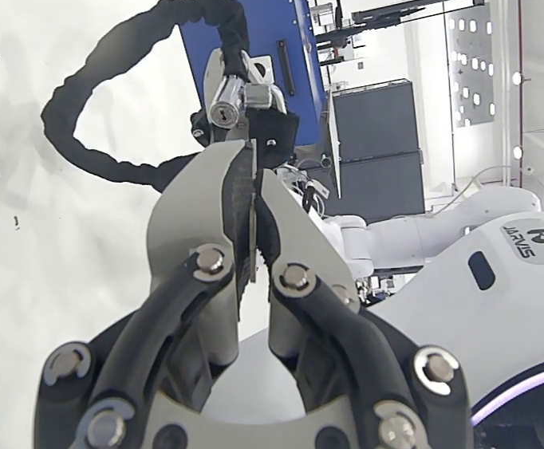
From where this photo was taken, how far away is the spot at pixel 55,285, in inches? 14.1
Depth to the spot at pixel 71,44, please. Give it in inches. 15.8
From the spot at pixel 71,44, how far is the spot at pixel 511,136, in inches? 308.5
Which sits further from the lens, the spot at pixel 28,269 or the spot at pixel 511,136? spot at pixel 511,136
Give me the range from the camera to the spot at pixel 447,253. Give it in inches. 21.9
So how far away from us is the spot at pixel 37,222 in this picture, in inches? 13.4
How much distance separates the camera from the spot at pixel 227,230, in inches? 4.3
